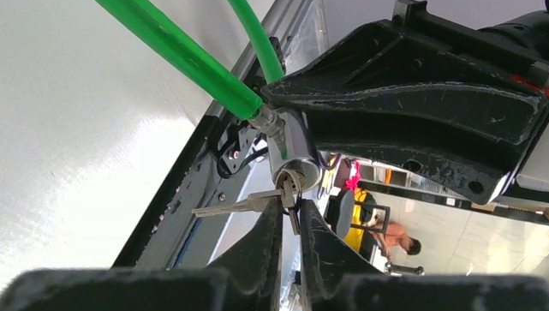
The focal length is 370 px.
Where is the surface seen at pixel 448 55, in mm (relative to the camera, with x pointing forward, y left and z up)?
(172, -84, 48)

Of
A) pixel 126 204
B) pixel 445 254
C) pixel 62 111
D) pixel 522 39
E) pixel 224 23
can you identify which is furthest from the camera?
pixel 445 254

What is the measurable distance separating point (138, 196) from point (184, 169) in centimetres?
6.7

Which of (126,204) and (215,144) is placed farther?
(215,144)

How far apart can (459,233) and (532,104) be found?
4546 mm

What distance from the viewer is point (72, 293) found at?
3.3cm

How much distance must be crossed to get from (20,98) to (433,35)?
245 mm

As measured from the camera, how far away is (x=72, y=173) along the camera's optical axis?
0.27 m

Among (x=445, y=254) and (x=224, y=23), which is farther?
(x=445, y=254)

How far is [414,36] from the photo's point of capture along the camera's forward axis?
7.32 inches

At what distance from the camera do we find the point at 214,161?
0.44 metres

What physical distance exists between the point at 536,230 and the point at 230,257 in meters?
4.77

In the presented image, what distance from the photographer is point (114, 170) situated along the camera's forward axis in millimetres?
309

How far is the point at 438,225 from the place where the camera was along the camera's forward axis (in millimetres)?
4135

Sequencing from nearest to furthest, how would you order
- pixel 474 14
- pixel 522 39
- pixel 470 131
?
pixel 470 131, pixel 522 39, pixel 474 14

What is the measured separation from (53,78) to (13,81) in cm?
2.6

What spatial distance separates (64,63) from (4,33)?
39 millimetres

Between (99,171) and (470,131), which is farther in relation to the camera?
(99,171)

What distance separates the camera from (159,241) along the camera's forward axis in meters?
0.37

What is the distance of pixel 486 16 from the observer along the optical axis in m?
0.60

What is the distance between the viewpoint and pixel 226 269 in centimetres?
7.8

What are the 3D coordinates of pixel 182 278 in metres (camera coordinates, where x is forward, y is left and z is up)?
(0.034, 0.008, -0.011)

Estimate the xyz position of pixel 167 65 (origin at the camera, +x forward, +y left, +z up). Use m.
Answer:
(0.347, 0.098, 0.083)
